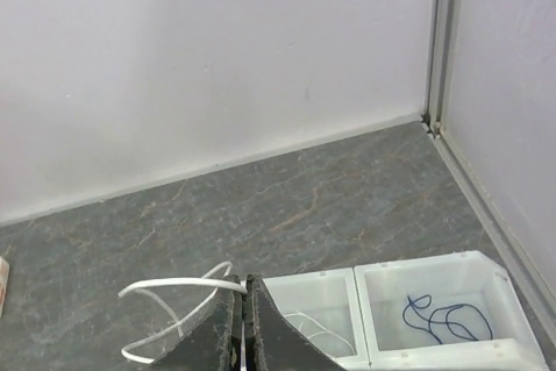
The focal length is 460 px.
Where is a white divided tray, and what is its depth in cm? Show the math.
Position in the image: (464, 291)
Edges: (361, 307), (520, 306)
Size in the image = √((520 - 361)² + (307 - 306)²) = 159 px
Actual size ≈ 18.1 cm
Depth = focal length · actual size / size in the image = 460 · 18.1 / 159 = 52.4 cm
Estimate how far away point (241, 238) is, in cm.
70.8
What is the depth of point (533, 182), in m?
0.570
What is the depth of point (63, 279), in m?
0.739
